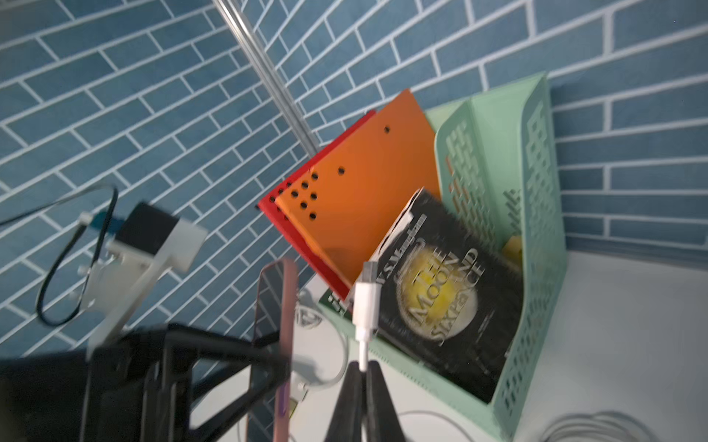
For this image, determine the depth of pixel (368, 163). 298 mm.
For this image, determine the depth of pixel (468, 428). 299 mm.
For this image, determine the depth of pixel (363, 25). 403 mm.
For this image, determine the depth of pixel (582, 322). 320 mm.
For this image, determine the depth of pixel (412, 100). 335 mm.
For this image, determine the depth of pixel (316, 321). 559 mm.
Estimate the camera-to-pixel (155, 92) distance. 519 mm.
